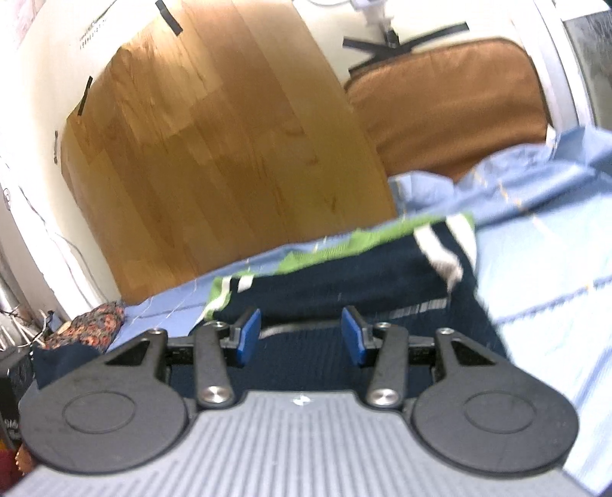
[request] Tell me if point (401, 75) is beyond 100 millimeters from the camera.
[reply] Yes.
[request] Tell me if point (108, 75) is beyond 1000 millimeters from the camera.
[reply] No.
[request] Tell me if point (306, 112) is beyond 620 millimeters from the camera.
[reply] No.
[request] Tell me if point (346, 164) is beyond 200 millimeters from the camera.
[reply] Yes.
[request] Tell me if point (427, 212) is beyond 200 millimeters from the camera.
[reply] Yes.
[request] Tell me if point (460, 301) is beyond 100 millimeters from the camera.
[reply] Yes.
